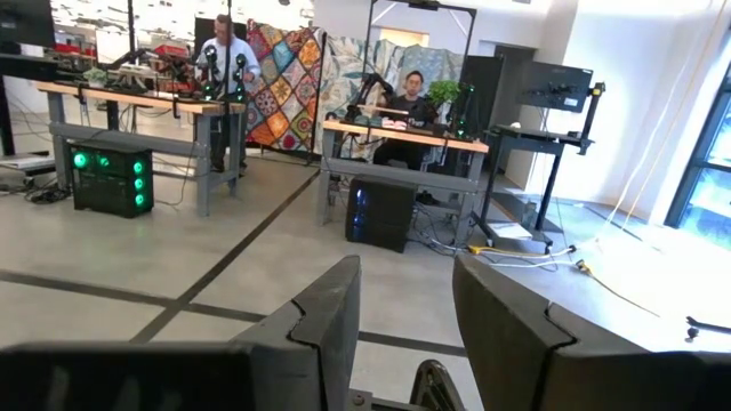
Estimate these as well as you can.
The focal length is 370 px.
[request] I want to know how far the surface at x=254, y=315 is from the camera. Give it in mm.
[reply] around 1836 millimetres
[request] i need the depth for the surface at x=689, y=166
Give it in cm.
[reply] around 429.1 centimetres
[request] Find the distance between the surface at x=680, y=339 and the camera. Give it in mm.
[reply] around 2148 millimetres
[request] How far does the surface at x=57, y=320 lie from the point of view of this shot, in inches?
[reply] around 63.0 inches
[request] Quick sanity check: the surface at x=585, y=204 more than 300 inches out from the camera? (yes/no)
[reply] no
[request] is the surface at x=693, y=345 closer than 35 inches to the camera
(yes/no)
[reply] no
